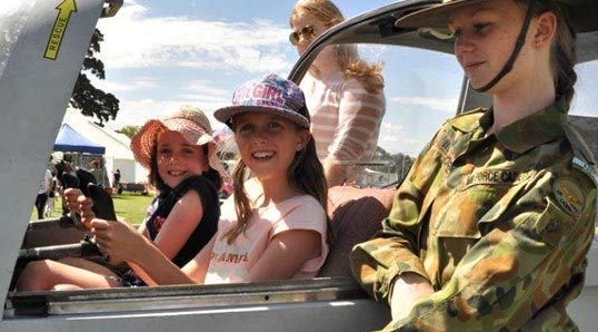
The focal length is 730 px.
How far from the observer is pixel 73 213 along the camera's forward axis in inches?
89.0

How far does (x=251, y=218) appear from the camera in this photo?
2448 millimetres

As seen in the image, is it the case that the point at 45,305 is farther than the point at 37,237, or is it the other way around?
the point at 37,237

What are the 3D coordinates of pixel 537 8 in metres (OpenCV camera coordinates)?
(0.59, -0.39, 1.86)

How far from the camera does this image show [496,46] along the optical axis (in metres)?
1.85

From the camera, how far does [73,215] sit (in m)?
2.27

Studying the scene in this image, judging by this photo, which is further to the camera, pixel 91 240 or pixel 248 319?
pixel 91 240

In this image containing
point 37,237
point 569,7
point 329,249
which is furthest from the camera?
point 37,237

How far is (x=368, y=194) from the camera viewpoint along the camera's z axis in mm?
2519

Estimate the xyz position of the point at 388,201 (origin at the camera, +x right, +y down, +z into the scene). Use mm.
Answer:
(298, 118, 2474)

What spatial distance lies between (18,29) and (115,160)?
2801cm

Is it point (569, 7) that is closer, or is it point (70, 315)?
point (70, 315)

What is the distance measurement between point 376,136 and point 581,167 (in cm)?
155

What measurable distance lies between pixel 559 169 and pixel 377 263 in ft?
1.73

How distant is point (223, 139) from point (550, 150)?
64.6 inches

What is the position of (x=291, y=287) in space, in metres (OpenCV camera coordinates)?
(-0.02, 0.32, 1.92)

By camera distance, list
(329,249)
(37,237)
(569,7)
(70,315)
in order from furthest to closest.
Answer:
(37,237) → (329,249) → (569,7) → (70,315)

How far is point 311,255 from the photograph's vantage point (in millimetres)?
2264

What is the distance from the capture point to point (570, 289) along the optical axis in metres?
1.83

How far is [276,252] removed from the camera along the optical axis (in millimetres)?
2210

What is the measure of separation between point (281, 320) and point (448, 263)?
45cm

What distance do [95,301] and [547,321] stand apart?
3.50ft

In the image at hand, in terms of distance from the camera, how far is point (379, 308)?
6.48 feet
